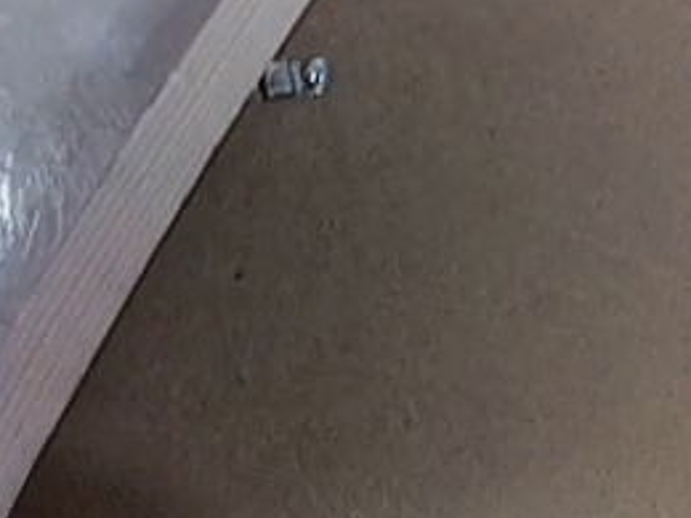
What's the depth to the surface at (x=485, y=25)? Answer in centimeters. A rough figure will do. 22 centimeters
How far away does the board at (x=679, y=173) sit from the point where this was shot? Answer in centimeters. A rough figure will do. 23 centimeters
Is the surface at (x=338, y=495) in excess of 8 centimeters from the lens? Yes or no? yes
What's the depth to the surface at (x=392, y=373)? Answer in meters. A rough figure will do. 0.20 meters
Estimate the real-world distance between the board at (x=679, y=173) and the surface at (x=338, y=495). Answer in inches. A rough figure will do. 5 inches
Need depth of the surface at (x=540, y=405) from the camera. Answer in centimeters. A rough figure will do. 21 centimeters
